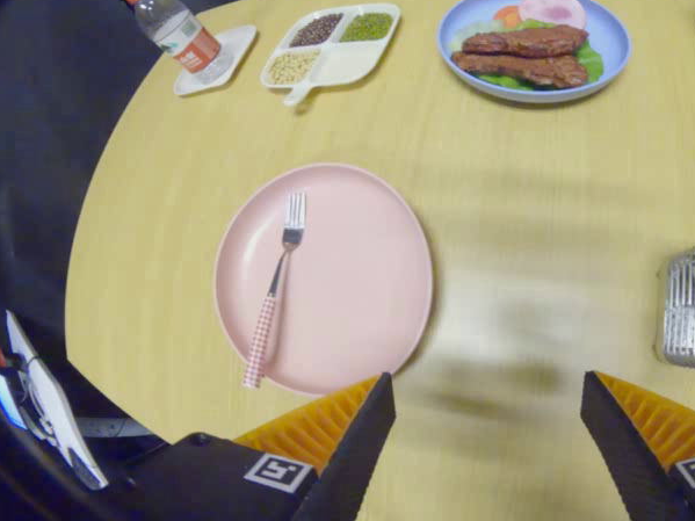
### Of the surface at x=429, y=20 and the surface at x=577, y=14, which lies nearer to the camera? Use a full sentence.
Of the surface at x=577, y=14 and the surface at x=429, y=20, the one nearer the lens is the surface at x=577, y=14.

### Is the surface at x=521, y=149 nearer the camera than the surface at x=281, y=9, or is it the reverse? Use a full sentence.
Of the surface at x=281, y=9 and the surface at x=521, y=149, the one nearer the lens is the surface at x=521, y=149.

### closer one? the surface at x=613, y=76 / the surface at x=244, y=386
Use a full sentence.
The surface at x=613, y=76 and the surface at x=244, y=386 differ in depth, and the closer of them is the surface at x=613, y=76.

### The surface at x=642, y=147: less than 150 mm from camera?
No.

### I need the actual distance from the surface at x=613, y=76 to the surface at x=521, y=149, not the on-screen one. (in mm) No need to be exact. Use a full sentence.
From the surface at x=613, y=76 to the surface at x=521, y=149 it is 123 mm.

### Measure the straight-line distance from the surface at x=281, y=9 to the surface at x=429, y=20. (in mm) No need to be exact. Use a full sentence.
Measured in 3D, the distance from the surface at x=281, y=9 to the surface at x=429, y=20 is 281 mm.

